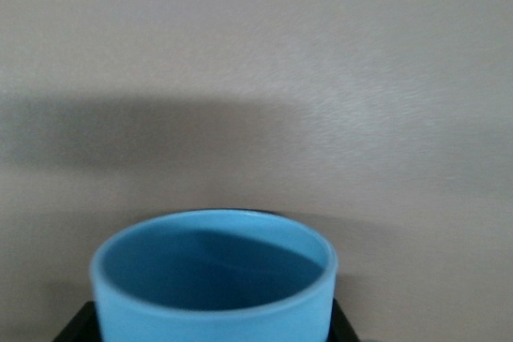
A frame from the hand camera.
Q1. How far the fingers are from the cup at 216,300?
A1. 0.7 cm

